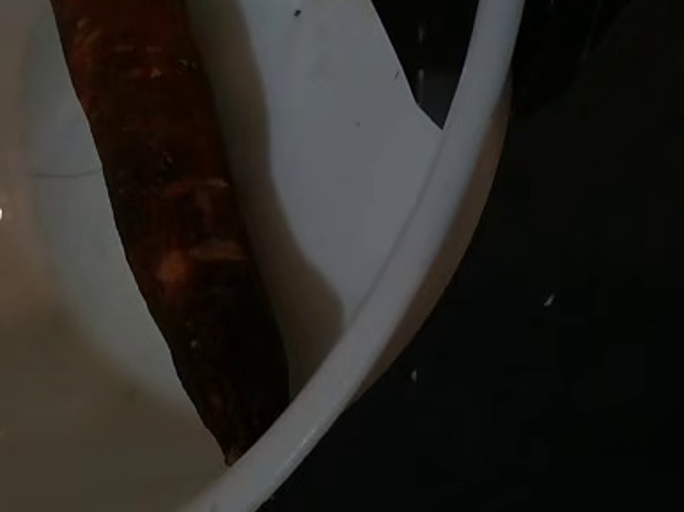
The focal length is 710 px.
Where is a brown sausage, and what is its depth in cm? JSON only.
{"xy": [169, 185], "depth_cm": 12.7}
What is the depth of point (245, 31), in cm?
14.8
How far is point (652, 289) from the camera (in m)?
0.48
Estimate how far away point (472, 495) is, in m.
0.45
